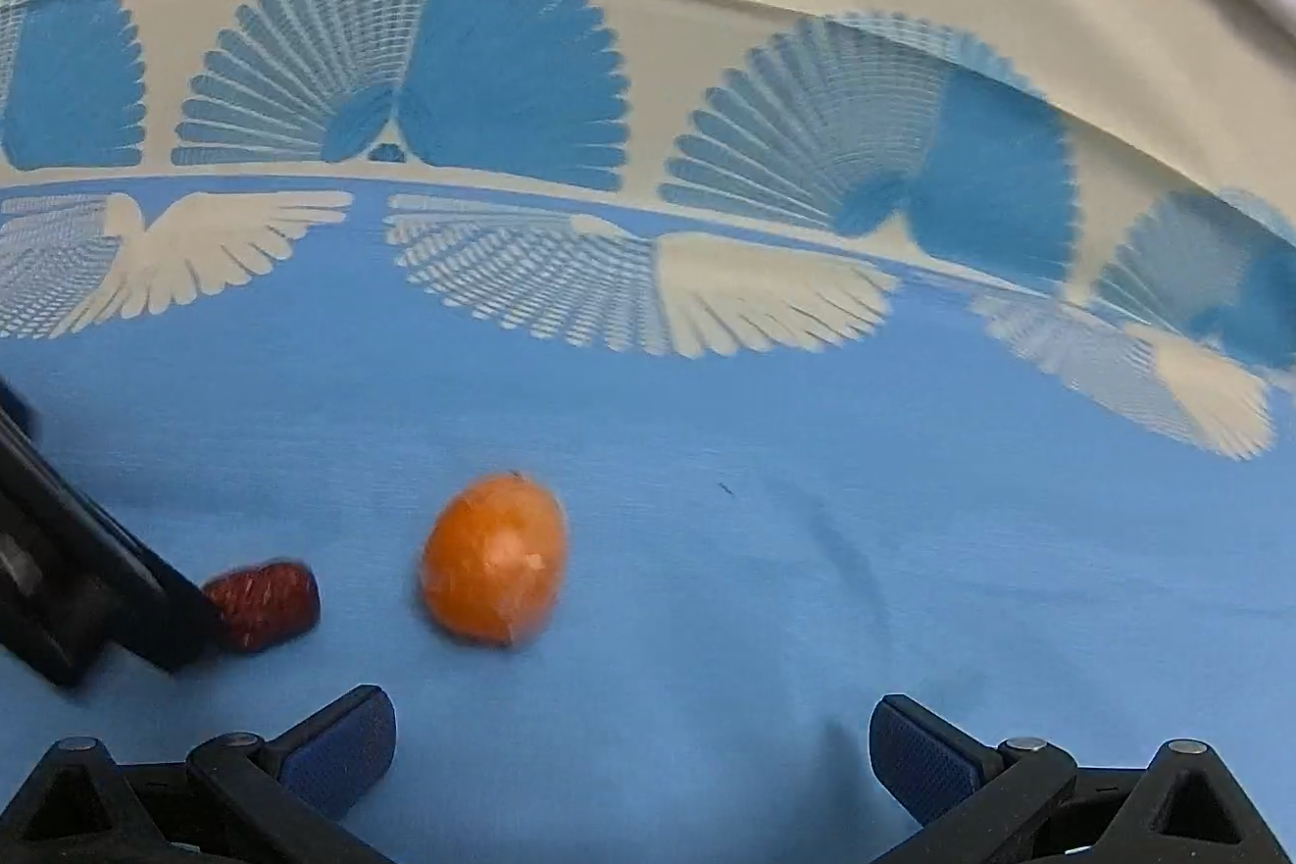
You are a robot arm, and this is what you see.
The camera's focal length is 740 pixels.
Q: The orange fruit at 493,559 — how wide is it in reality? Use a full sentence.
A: The true width of the orange fruit at 493,559 is 1.3 in.
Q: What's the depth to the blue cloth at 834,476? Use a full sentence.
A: Judging by eye, the blue cloth at 834,476 is 9.0 in from the camera.
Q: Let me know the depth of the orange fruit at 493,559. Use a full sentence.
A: In this image, the depth of the orange fruit at 493,559 is roughly 6.4 in.
